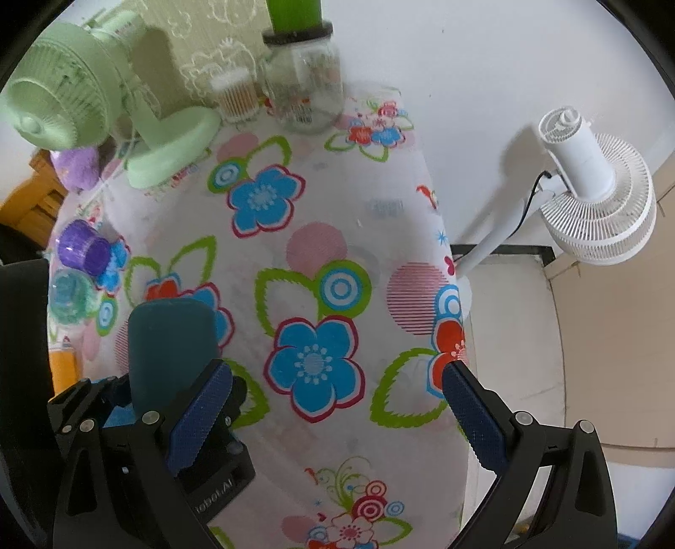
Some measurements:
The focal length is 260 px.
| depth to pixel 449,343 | 19.6 cm |
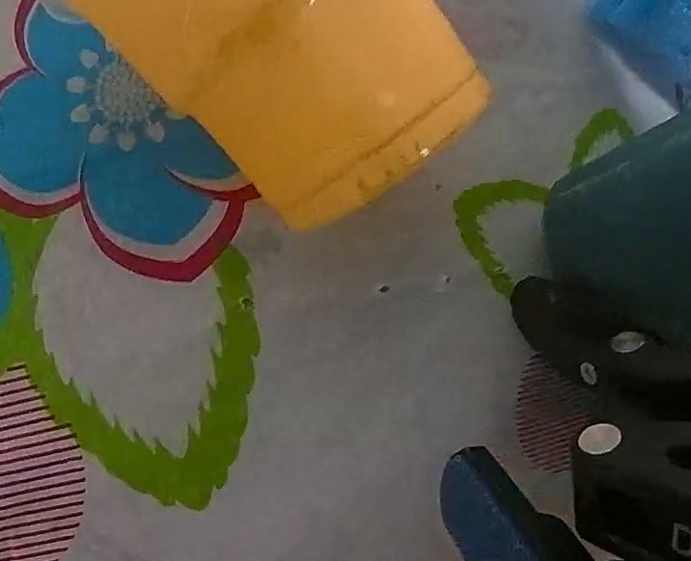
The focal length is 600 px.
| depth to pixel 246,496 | 13.3 cm |
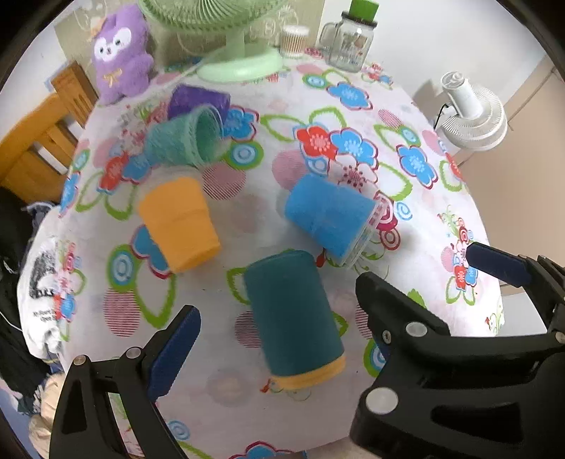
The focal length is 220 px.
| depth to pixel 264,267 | 16.8 cm |
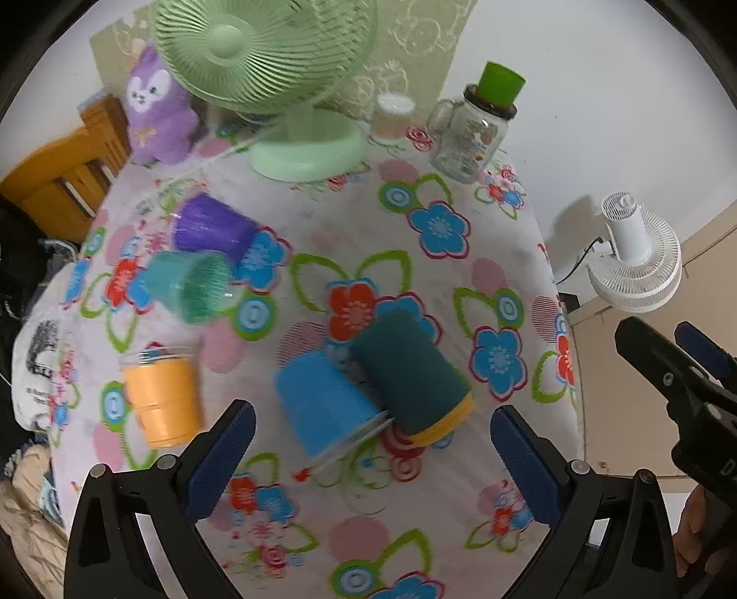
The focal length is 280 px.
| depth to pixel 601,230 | 63.3 cm |
